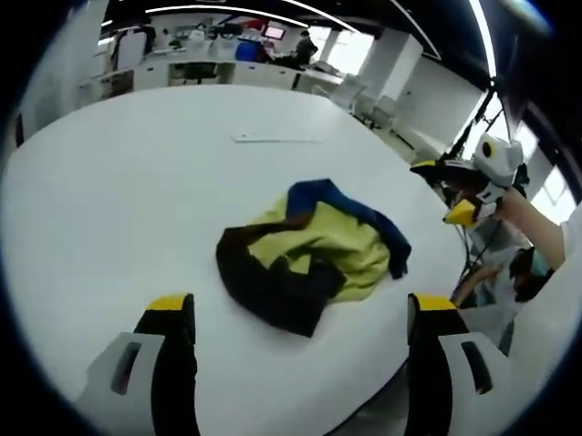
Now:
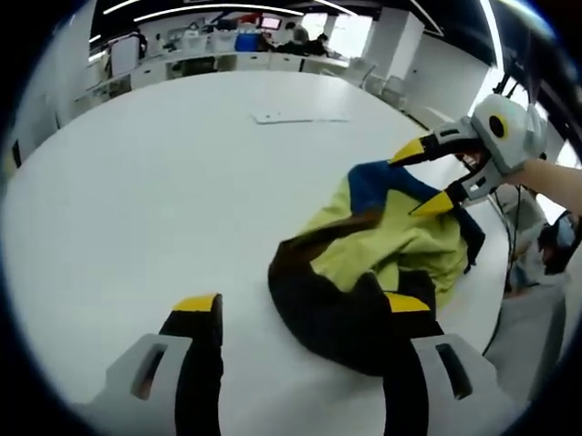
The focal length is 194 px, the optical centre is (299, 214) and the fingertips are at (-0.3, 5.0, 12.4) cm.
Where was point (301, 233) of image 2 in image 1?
[243, 226]
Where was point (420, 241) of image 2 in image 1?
[328, 240]
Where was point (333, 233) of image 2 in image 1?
[266, 229]
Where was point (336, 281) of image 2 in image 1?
[262, 261]
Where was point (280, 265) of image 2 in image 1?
[224, 244]
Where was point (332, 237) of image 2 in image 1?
[265, 231]
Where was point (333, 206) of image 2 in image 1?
[273, 211]
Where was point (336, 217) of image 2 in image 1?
[273, 219]
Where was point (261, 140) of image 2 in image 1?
[234, 158]
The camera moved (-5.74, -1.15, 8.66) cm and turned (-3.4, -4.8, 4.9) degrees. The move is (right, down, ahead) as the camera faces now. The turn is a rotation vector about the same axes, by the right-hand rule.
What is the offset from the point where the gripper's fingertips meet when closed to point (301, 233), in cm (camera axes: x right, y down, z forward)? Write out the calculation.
Same point in image 1: (243, 226)
Lens distortion: small
Corrected for the turn = (243, 226) rotated by (3.4, 4.8, -4.9) degrees = (261, 218)
Shift in x = 261 - 301 = -40 px
Pixels from centre = 261 - 299 = -38 px
Depth = (focal length * move right - pixels from centre * move ahead) / shift = (194 * (-5.74) - (-38) * 8.66) / (-40) = (-1113.56 - (-329.08)) / (-40) = -784.48 / (-40) = 19.6 cm
Right of the camera = (x - centre x) * depth / focal length = (301 - 299) * 19.6 / 194 = 0.2 cm
Down from the camera = (y - centre y) * depth / focal length = (233 - 214) * 19.6 / 194 = 1.9 cm
Offset = (right, down, depth) - fingertips = (0.2, 1.9, 19.6) - (-0.3, 5.0, 12.4) = (0.5, -3.1, 7.2) cm
Would the fingertips close on that exact spot? no
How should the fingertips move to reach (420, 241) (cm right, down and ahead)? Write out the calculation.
Same point in image 1: (328, 240)
Lens distortion: too large to triangulate
Depth ~ 15.9 cm
Right of the camera ~ 11.7 cm
Down from the camera ~ 2.6 cm
Offset = (right, down, depth) - fingertips = (11.7, 2.6, 15.9) - (-0.3, 5.0, 12.4) = (12.0, -2.4, 3.5) cm
Would the fingertips close on that exact spot? no
